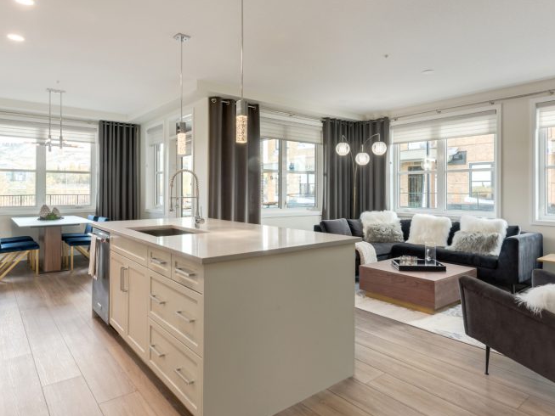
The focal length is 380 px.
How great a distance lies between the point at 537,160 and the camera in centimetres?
502

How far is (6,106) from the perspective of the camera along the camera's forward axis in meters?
6.02

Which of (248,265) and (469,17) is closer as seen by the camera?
(248,265)

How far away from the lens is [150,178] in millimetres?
7267

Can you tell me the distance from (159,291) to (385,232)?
165 inches

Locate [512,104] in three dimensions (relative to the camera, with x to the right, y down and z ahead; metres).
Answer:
(3.25, -1.43, 5.17)

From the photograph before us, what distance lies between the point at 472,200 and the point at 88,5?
5521mm

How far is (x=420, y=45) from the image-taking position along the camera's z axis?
12.1ft

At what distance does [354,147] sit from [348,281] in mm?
5064

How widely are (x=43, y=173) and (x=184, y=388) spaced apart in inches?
238

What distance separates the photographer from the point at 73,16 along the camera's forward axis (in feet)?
10.2

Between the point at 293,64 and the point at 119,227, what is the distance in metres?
2.57

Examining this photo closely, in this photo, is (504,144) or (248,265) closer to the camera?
(248,265)

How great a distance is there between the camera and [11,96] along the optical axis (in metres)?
5.81

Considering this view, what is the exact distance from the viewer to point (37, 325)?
11.5 feet

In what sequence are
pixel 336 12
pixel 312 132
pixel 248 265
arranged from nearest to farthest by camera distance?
pixel 248 265
pixel 336 12
pixel 312 132

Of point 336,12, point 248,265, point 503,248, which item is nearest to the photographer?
point 248,265

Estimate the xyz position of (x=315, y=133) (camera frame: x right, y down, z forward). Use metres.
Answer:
(0.69, -1.34, 6.80)

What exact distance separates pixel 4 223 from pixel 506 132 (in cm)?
788

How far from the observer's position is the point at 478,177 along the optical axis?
5.75 metres

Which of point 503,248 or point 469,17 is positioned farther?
point 503,248

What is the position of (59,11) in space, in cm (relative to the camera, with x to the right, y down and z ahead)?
(-174, -157, 301)

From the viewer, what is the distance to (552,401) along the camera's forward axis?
88.3 inches
